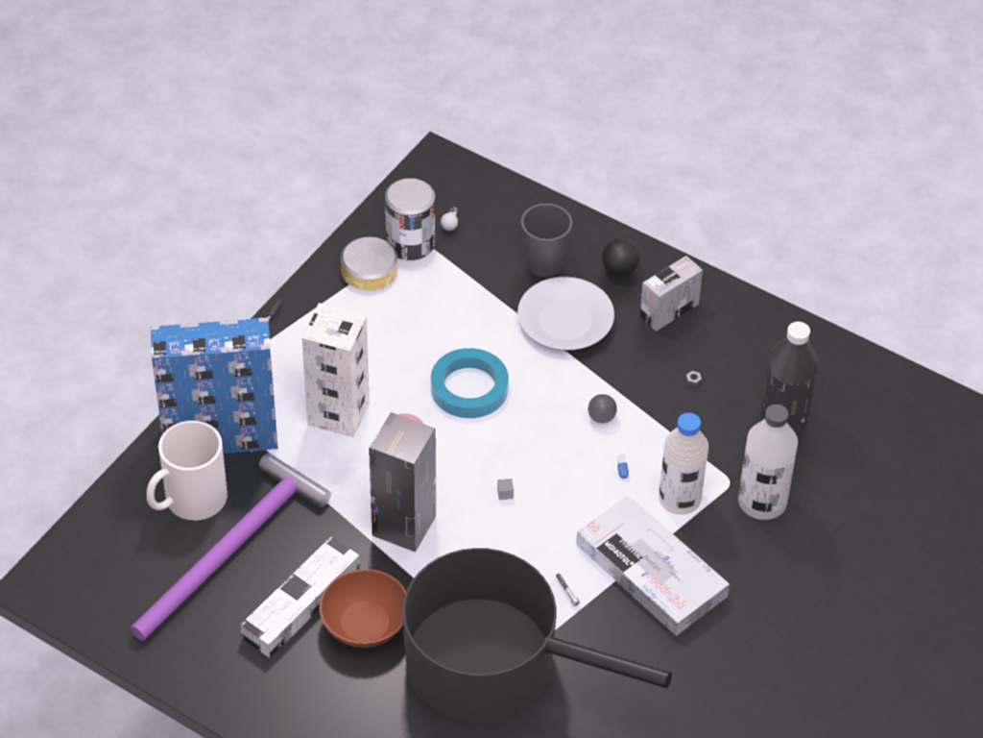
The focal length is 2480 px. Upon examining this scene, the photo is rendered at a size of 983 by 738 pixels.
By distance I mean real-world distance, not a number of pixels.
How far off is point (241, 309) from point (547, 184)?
654 millimetres

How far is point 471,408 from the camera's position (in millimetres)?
3544

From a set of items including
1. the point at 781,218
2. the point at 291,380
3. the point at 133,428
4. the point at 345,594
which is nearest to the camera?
the point at 345,594

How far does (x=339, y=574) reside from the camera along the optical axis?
3.34m

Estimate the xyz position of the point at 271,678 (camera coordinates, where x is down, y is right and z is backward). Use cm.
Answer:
(40.9, -29.1, -327.3)

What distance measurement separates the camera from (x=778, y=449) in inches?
131.69

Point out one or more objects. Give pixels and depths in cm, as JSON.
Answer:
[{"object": "mug", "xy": [190, 471], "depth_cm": 335.3}]

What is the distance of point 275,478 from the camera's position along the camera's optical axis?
3.47 metres

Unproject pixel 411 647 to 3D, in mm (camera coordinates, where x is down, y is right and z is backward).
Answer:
(358, -103, -3192)

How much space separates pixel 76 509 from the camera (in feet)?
11.31

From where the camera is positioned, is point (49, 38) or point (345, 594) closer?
point (345, 594)

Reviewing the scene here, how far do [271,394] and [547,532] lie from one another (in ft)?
1.40

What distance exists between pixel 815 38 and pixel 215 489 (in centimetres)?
210.3

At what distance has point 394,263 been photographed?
3.71m

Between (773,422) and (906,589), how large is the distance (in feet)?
0.99

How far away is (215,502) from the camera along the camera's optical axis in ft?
11.24

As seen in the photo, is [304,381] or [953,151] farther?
[953,151]

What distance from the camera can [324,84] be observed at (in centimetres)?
492.8
